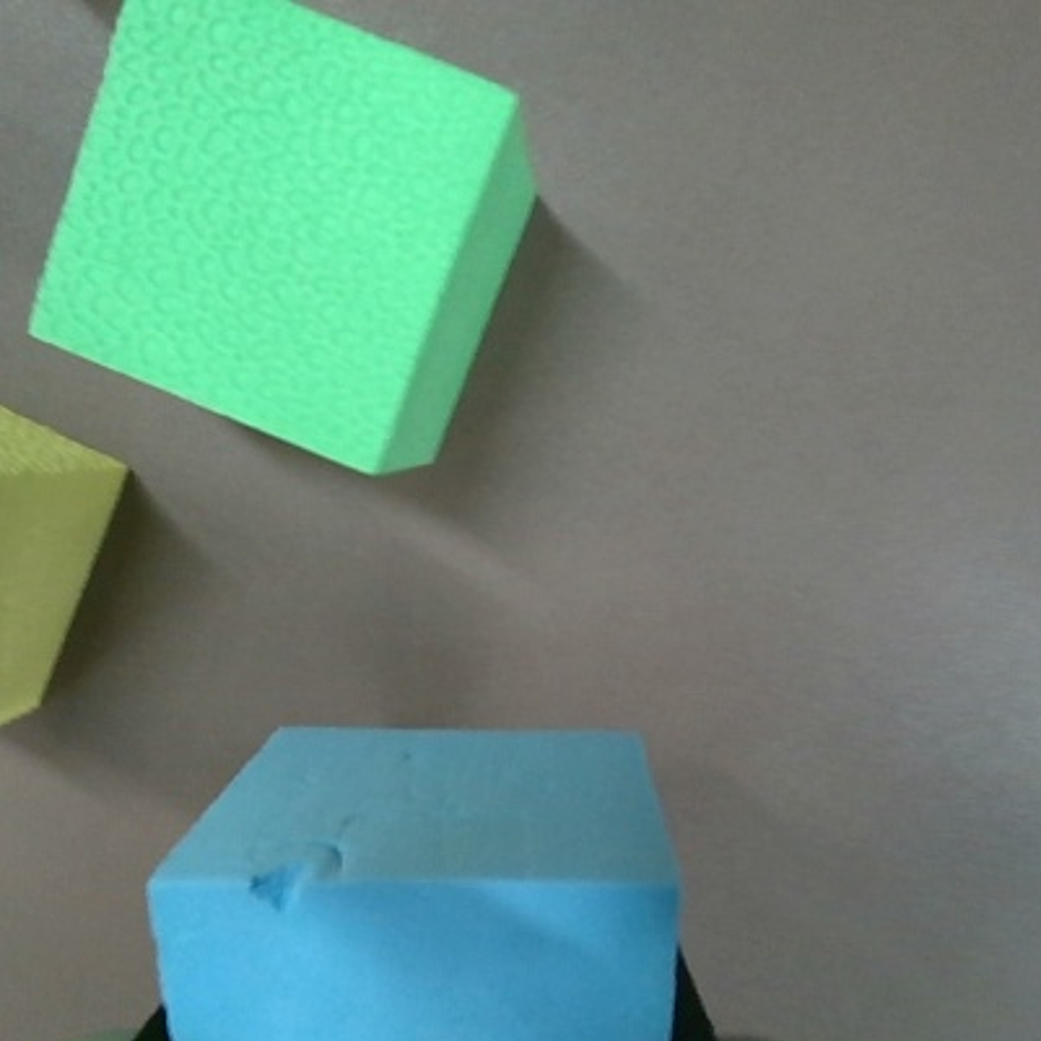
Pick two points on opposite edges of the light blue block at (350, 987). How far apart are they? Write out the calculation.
Actual size ≈ 5.9 cm
Edge pixels: (164, 987), (671, 987)
Size in the image = 671 − 164 = 507 px
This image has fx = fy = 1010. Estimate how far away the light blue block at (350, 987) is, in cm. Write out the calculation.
Depth = focal length × actual size ÷ size in the image = 1010 × 5.9 ÷ 507 = 11.8 cm
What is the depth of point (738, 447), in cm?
21.2
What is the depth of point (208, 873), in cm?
11.5
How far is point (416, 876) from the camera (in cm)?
11.1
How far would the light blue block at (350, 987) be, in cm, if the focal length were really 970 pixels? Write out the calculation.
Depth = focal length × actual size ÷ size in the image = 970 × 5.9 ÷ 507 = 11.3 cm
